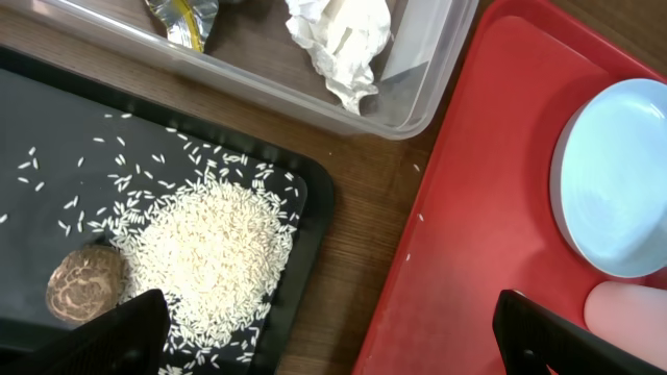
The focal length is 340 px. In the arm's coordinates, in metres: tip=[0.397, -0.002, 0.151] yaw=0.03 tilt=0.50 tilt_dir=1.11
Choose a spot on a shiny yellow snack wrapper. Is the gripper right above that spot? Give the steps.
Shiny yellow snack wrapper: at (186, 16)
Spot straight below the gripper: (279, 229)
Offset right in the image ≈ -0.061 m
Offset up in the image ≈ 0.136 m
Image right, in the arm's axes = (cos(yaw), sin(yaw)) = (cos(0.03), sin(0.03)) = (1.000, 0.030)
Image up, in the arm's axes = (-sin(yaw), cos(yaw)) = (-0.030, 1.000)
Move = offset right × image right + offset up × image up = -0.061 × (1.000, 0.030) + 0.136 × (-0.030, 1.000) = (-0.065, 0.134) m
New position = tip + move = (0.397, -0.002) + (-0.065, 0.134) = (0.332, 0.132) m
Length of the move = √((-0.065)² + 0.134²) = 0.149 m
Lined up (within 0.02 m)? 0.149 ≥ 0.02, so no
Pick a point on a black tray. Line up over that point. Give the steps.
Black tray: at (26, 331)
Spot straight below the gripper: (279, 229)
Offset right in the image ≈ -0.158 m
Offset up in the image ≈ -0.062 m
Image right, in the arm's axes = (cos(yaw), sin(yaw)) = (cos(0.03), sin(0.03)) = (1.000, 0.030)
Image up, in the arm's axes = (-sin(yaw), cos(yaw)) = (-0.030, 1.000)
Move = offset right × image right + offset up × image up = -0.158 × (1.000, 0.030) + (-0.062) × (-0.030, 1.000) = (-0.156, -0.067) m
New position = tip + move = (0.397, -0.002) + (-0.156, -0.067) = (0.241, -0.069) m
Length of the move = √((-0.156)² + (-0.067)²) = 0.170 m
Lined up to begin with (within 0.02 m)? 0.170 ≥ 0.02, so no
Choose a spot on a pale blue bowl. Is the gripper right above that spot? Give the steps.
Pale blue bowl: at (610, 156)
Spot straight below the gripper: (279, 229)
Offset right in the image ≈ 0.317 m
Offset up in the image ≈ 0.062 m
Image right, in the arm's axes = (cos(yaw), sin(yaw)) = (cos(0.03), sin(0.03)) = (1.000, 0.030)
Image up, in the arm's axes = (-sin(yaw), cos(yaw)) = (-0.030, 1.000)
Move = offset right × image right + offset up × image up = 0.317 × (1.000, 0.030) + 0.062 × (-0.030, 1.000) = (0.315, 0.072) m
New position = tip + move = (0.397, -0.002) + (0.315, 0.072) = (0.712, 0.070) m
Length of the move = √(0.315² + 0.072²) = 0.323 m
Lined up (within 0.02 m)? 0.323 ≥ 0.02, so no
